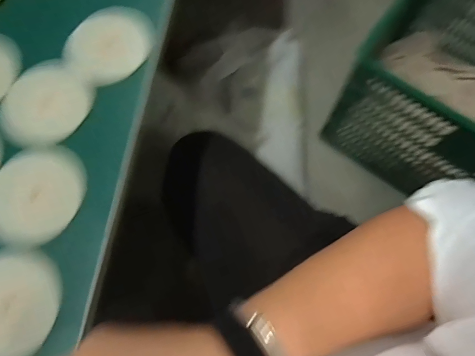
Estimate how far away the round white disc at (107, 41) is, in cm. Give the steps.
Edge pixels: (142, 12), (79, 75)
True size: about 9.7 cm
Apparent size = sqrt((142 - 79)^2 + (75 - 12)^2) = 89 px
Focal length: about 340 px
Depth = focal length * true size / apparent size = 340 * 9.7 / 89 = 37.1 cm
